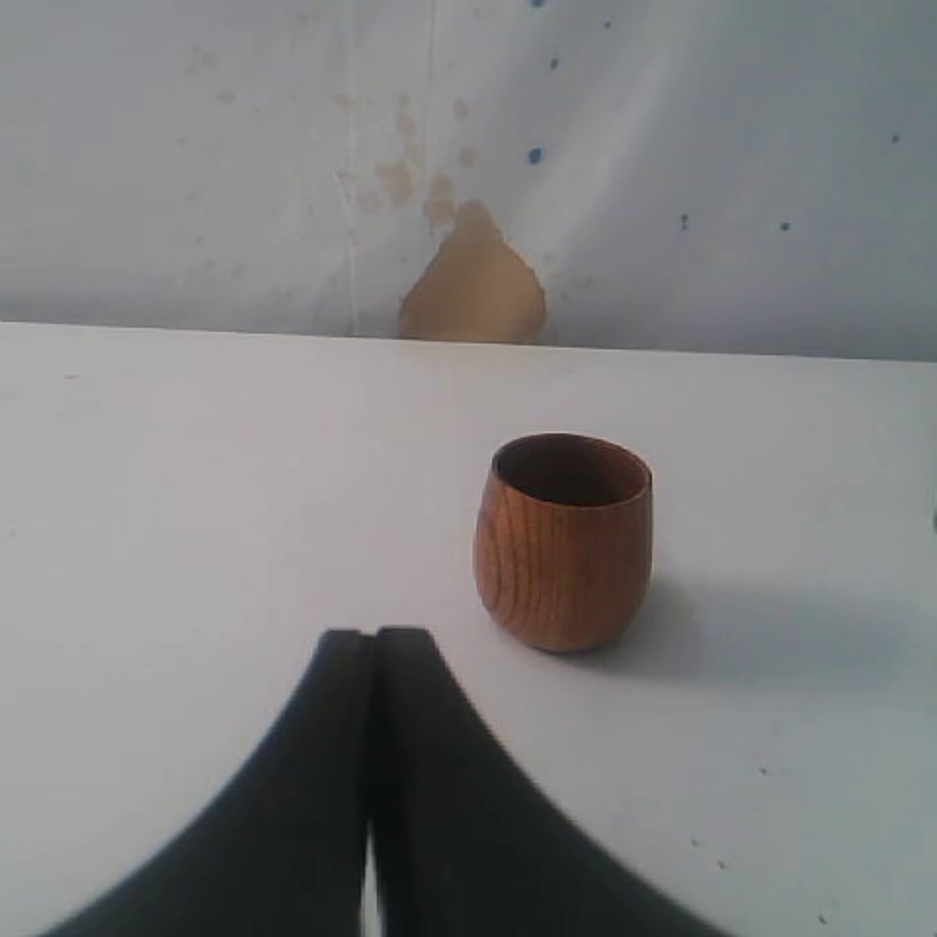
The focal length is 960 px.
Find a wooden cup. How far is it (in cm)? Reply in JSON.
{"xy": [563, 537], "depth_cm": 38.1}
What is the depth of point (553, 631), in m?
0.40
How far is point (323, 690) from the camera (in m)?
0.10
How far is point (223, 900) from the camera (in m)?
0.06
